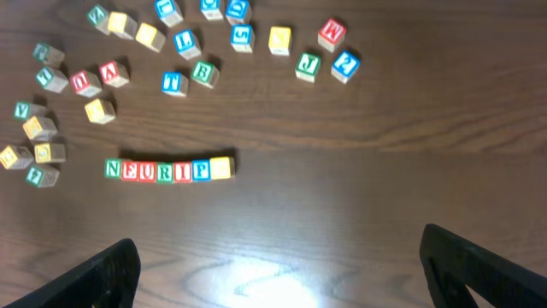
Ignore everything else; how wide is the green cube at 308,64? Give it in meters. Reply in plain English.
To grasp the green cube at 308,64, the gripper must open about 0.033 meters.
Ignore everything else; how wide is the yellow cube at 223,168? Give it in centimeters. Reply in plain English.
The real-world width of the yellow cube at 223,168 is close to 3.5 centimeters.
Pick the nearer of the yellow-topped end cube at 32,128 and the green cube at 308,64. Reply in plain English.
Of the yellow-topped end cube at 32,128 and the green cube at 308,64, the one in front from the camera's view is the green cube.
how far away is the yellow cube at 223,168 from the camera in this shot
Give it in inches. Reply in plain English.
The yellow cube at 223,168 has a depth from the camera of 16.6 inches.
